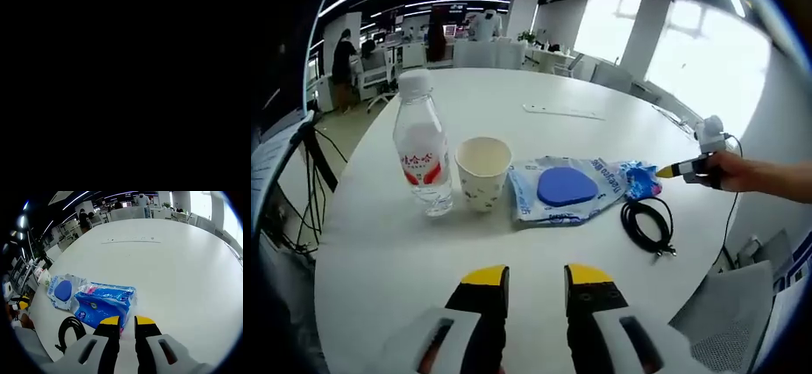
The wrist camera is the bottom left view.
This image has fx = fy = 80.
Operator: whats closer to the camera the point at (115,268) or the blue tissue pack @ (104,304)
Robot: The blue tissue pack @ (104,304)
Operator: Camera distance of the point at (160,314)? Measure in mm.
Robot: 134 mm
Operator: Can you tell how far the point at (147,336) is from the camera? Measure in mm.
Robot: 62 mm
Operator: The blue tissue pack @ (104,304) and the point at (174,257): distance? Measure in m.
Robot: 0.248 m
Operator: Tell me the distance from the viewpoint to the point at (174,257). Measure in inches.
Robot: 8.7 in
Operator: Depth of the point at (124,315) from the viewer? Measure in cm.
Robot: 12.9 cm
